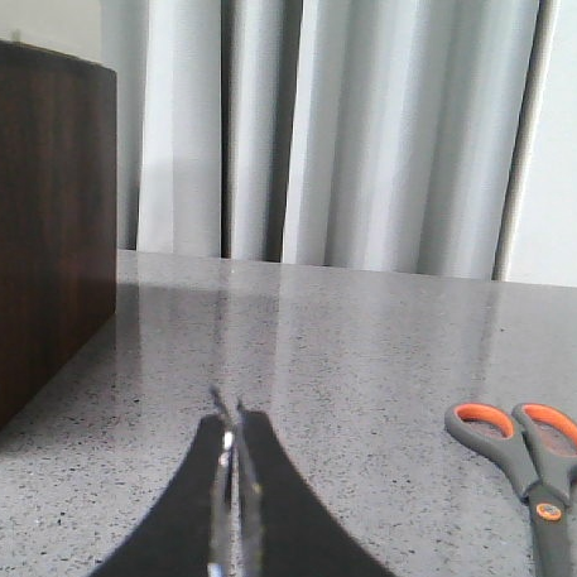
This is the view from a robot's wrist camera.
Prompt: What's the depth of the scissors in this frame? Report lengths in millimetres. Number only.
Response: 334

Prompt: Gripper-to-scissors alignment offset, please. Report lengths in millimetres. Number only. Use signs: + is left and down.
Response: -163, +135

